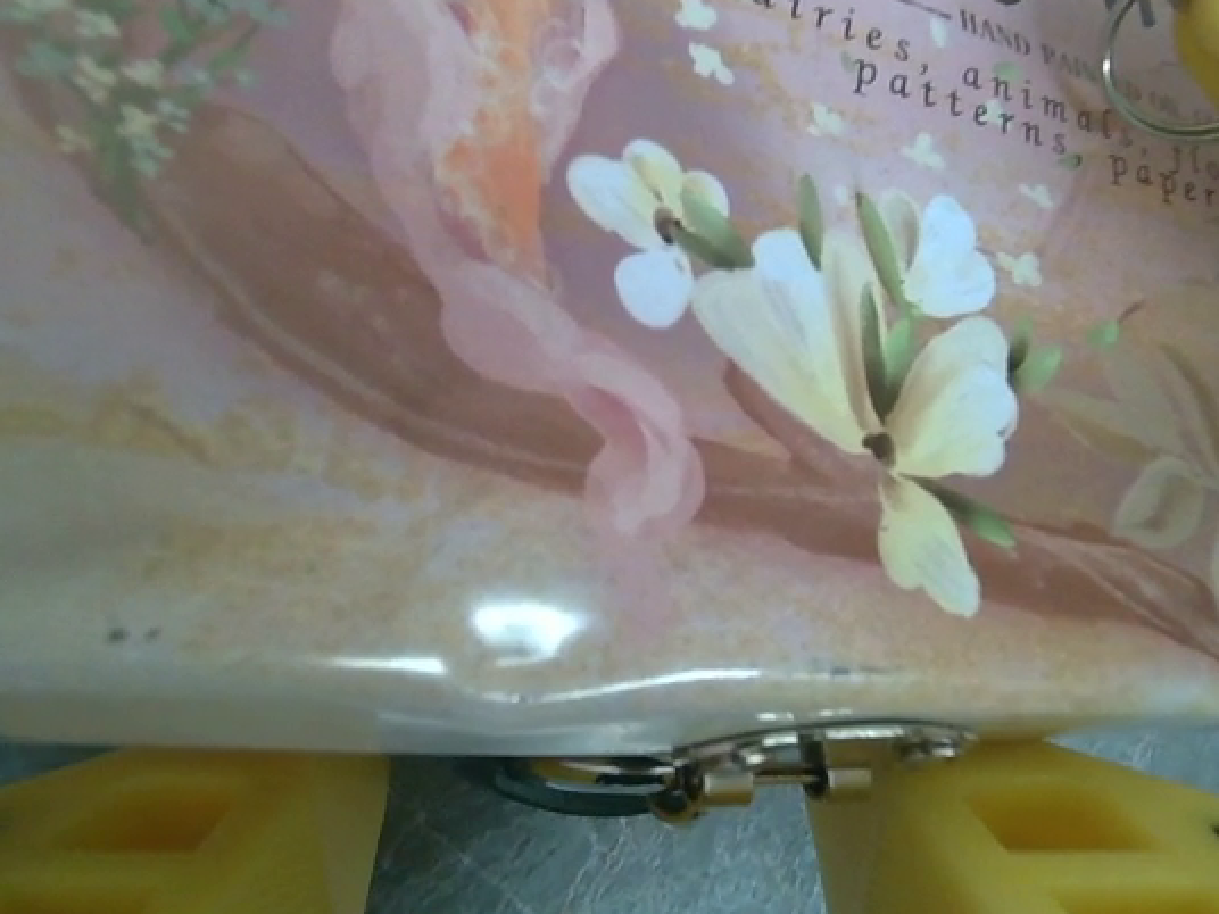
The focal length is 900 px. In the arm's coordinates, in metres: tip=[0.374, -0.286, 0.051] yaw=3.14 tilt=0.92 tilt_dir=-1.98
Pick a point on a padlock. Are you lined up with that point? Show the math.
Padlock: pixel (653, 776)
Going straight down, the gripper lands at: (595, 726)
Gap right in the image ≈ -0.012 m, ignoring height (the point only appears right of the landing spot because of the viewpoint)
Gap up in the image ≈ -0.003 m
Image right, in the arm's axes = (cos(yaw), sin(yaw)) = (cos(3.14), sin(3.14)) = (-1.000, 0.002)
Image up, in the arm's axes = (-sin(yaw), cos(yaw)) = (-0.002, -1.000)
Move = gap right × image right + gap up × image up = -0.012 × (-1.000, 0.002) + (-0.003) × (-0.002, -1.000) = (0.012, 0.003) m
Target = tip + move = (0.374, -0.286) + (0.012, 0.003) = (0.386, -0.283) m
Distance to move = √(0.012² + 0.003²) = 0.012 m
Lined up (within 0.02 m)? 0.012 < 0.02, so yes
